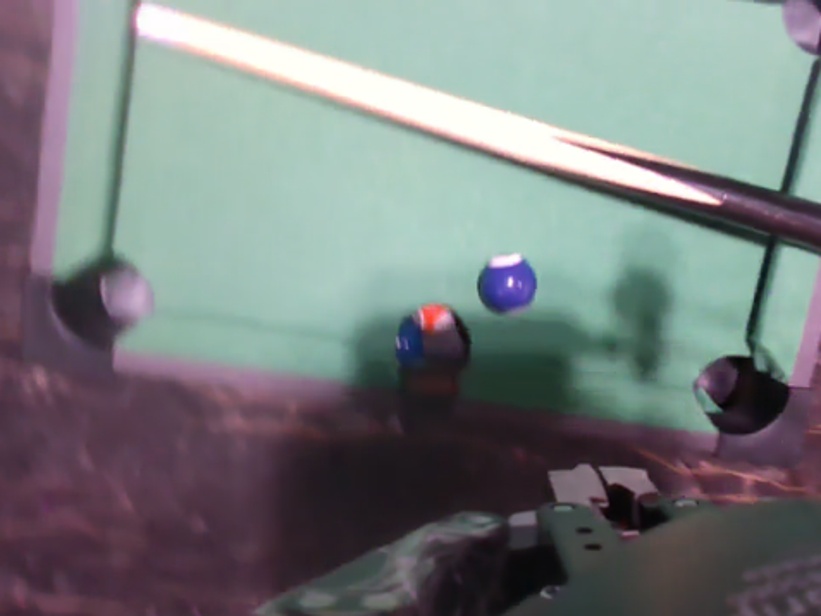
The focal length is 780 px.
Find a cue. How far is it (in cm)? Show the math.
Location: (598, 164)
Edge pixels: (522, 164), (535, 121)
Span in the image = sqrt((535 - 522)^2 + (164 - 121)^2) = 45 px
Actual span ≈ 1.8 cm
Distance from the camera = focal length * actual span / span in the image = 780 * 1.8 / 45 = 31.2 cm
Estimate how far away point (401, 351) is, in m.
0.371
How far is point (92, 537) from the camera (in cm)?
42.7
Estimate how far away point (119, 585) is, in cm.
43.2
